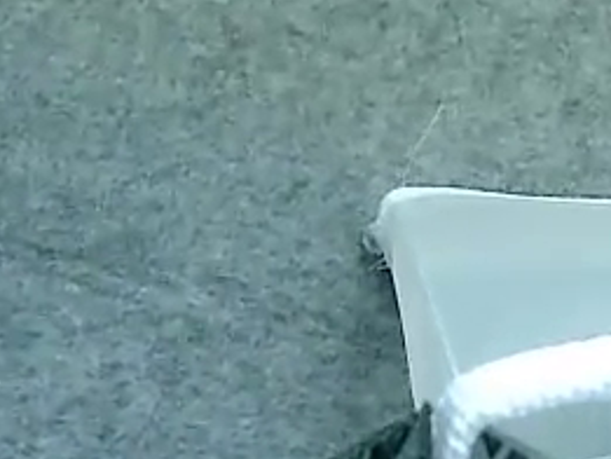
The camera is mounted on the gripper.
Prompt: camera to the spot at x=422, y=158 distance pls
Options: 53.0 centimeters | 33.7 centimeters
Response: 33.7 centimeters

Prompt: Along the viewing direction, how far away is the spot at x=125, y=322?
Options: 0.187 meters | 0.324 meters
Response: 0.324 meters

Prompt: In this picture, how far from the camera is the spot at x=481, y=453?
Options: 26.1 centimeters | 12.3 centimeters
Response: 12.3 centimeters

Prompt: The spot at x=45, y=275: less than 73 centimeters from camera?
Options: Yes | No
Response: Yes

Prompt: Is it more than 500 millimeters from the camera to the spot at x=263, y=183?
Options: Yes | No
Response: No

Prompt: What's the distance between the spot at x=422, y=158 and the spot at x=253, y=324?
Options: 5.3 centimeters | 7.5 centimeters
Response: 7.5 centimeters

